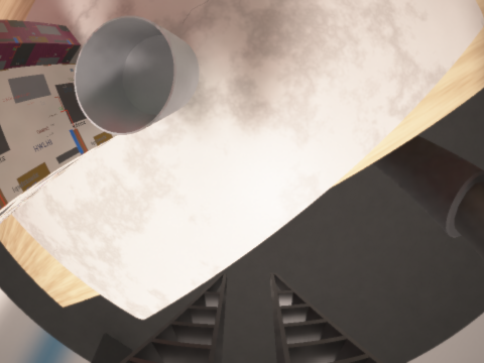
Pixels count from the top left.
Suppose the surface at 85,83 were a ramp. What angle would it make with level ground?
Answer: about 89°
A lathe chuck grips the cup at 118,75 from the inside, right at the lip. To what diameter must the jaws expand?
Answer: about 64 millimeters
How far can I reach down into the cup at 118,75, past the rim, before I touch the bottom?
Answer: about 55 millimeters
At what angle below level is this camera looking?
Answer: about 65°
